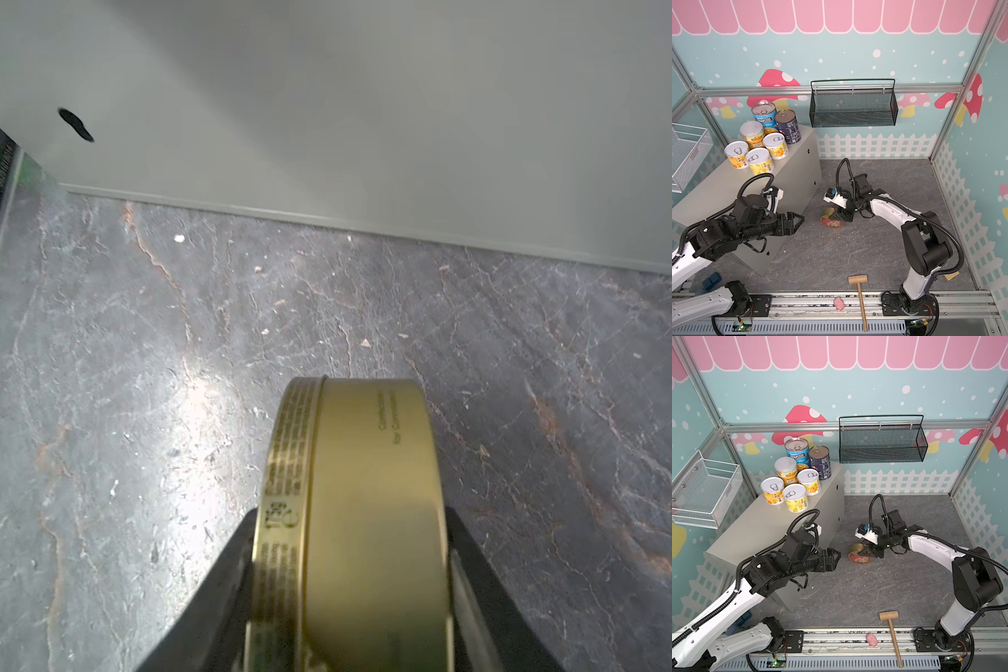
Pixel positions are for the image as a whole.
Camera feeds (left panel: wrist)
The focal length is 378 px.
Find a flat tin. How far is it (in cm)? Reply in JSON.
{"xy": [370, 524], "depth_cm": 8.0}
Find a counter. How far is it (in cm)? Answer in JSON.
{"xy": [361, 303], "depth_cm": 25.2}
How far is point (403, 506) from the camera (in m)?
0.082
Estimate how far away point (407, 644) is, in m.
0.073
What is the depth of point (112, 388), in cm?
24.8
